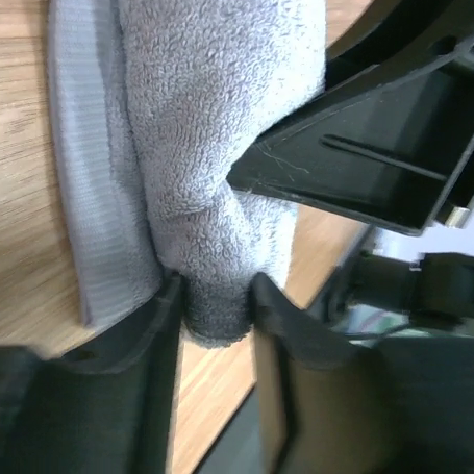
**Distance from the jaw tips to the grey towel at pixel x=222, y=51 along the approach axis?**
The approach-axis offset between the TCP and the grey towel at pixel x=222, y=51 is 0.032 meters.

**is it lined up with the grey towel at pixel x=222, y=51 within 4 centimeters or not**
nope

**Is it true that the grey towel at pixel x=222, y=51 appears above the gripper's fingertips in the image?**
Yep.

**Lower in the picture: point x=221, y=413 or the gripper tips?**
In the picture, point x=221, y=413 appears lower than the gripper tips.

